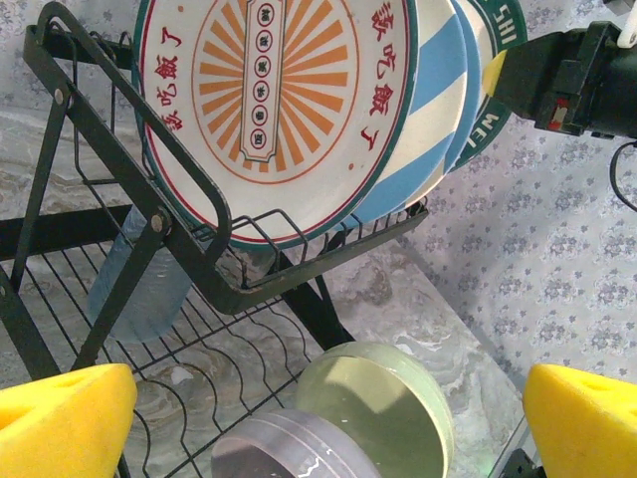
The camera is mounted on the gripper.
The surface at (265,352) or the surface at (152,100): which one is farther away from the camera? Answer: The surface at (265,352)
Check which of the surface at (137,98) and the surface at (100,255) is farther from the camera. Answer: The surface at (100,255)
Calculate the distance from the surface at (453,256) to the surface at (100,255). Answer: 704 millimetres
So is the surface at (64,392) further from the camera than 50 millimetres, would you say? Reply YES or NO. Answer: YES
Based on this photo, what's the distance between the surface at (552,454) and the surface at (137,98)? Answer: 196 millimetres
For this image, determine the depth of the surface at (552,454). Answer: 83 millimetres
